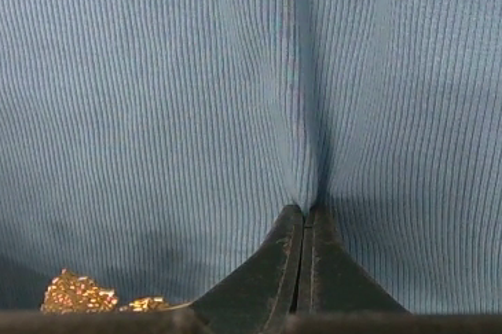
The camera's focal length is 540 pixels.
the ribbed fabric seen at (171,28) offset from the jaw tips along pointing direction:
32 mm
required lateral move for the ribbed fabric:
left
